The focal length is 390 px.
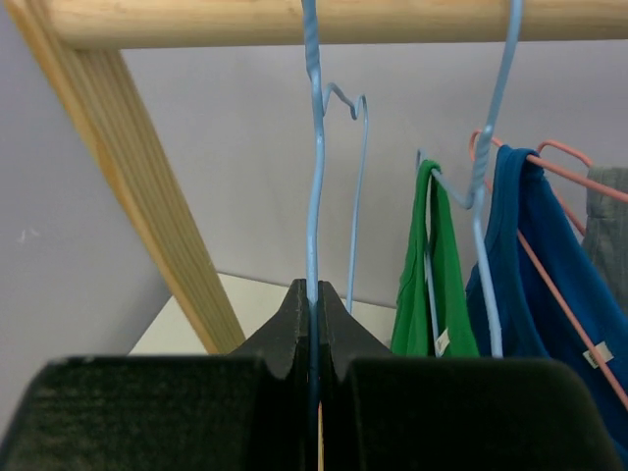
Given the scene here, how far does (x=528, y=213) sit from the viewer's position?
292 millimetres

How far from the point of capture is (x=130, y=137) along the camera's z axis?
251 millimetres

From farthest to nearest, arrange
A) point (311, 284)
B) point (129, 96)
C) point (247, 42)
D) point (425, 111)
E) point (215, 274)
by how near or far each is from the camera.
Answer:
point (425, 111) > point (215, 274) > point (129, 96) > point (247, 42) > point (311, 284)

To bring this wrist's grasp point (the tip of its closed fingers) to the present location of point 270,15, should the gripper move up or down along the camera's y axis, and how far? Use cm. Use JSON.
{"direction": "up", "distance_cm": 11.2}

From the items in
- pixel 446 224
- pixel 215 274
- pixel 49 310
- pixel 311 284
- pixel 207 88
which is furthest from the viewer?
pixel 49 310

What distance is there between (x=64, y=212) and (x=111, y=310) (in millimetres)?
210

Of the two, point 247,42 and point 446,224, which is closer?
point 247,42

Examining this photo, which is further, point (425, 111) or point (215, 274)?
point (425, 111)

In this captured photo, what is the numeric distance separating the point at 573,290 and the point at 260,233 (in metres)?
0.523

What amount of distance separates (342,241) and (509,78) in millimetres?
342

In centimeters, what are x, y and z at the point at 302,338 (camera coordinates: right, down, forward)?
(-0.4, 2.3, 9.0)

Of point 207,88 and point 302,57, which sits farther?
point 207,88

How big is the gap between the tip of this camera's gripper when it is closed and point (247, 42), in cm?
11.4

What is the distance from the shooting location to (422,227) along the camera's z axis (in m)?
0.318

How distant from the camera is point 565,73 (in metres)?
0.369

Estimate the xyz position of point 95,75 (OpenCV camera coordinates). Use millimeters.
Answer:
(-128, -95, 219)

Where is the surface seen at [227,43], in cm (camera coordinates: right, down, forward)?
(-4.1, -8.9, 17.4)

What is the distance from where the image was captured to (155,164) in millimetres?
276

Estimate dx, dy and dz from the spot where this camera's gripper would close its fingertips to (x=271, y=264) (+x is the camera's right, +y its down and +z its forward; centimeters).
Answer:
(-9.0, 2.9, 60.8)

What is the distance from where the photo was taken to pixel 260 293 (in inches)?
30.68

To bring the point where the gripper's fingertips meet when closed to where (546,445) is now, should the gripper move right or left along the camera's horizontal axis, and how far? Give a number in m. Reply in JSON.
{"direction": "right", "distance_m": 0.019}

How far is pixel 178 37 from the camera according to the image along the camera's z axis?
7.01 inches

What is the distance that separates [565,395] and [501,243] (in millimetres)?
309

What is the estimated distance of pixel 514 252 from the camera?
0.963ft

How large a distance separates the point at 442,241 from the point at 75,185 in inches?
22.63

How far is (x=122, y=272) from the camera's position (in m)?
0.717

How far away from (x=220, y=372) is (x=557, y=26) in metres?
0.161
